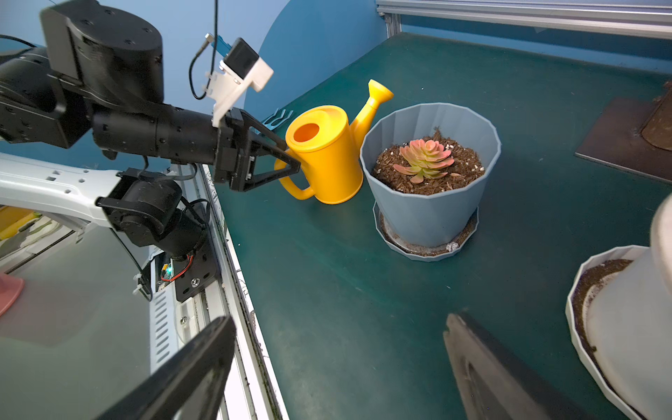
How far apart, point to point, are pixel [556, 32] and pixel [194, 377]? Give it in millimetres. Tell me briefly.
Answer: Best guess: 716 millimeters.
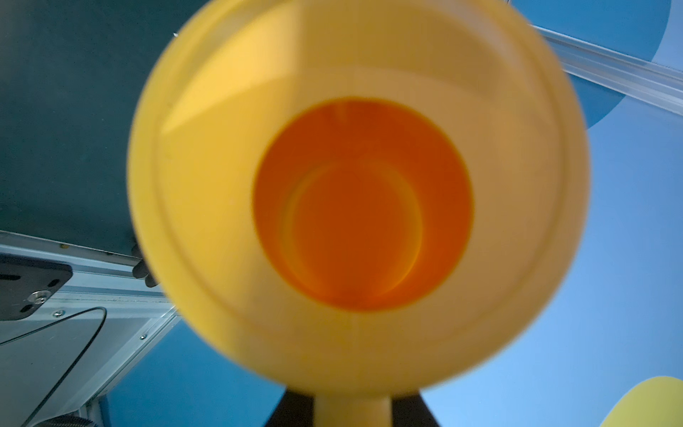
How far apart, point to point, are pixel [117, 375] and pixel [69, 397]? Give it in millimetres. Tell me briefly.
Answer: Best guess: 58 millimeters.
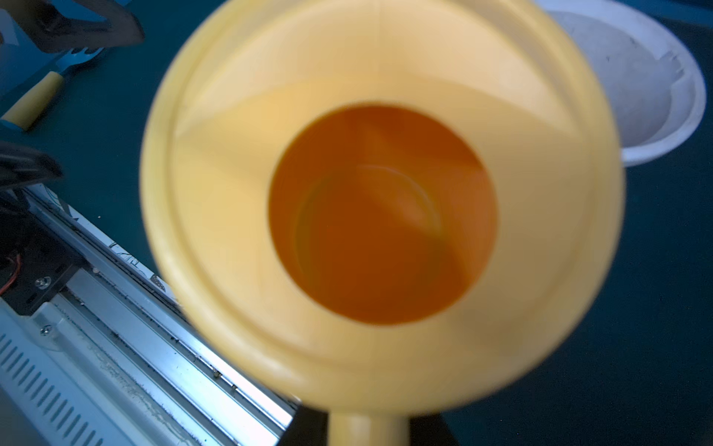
How far apart, point to point, are pixel [98, 320] and pixel [59, 373]? Give it in millimetres. Tell me briefly.
Answer: Best guess: 50 millimeters.
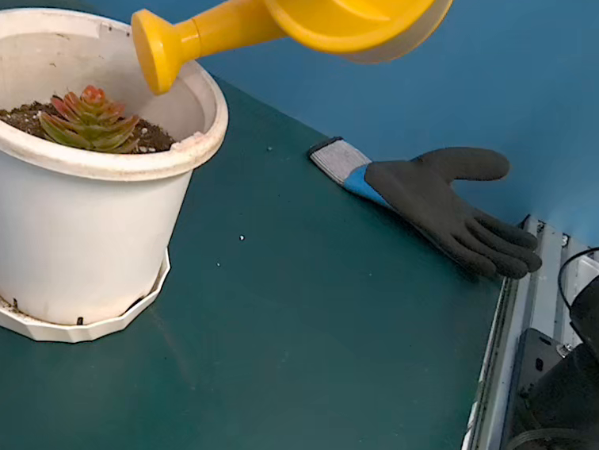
How far apart, point to point, are pixel [340, 163] and pixel [382, 278]? Give it in millimetres. Tell me briefly.
Answer: Best guess: 160 millimeters.
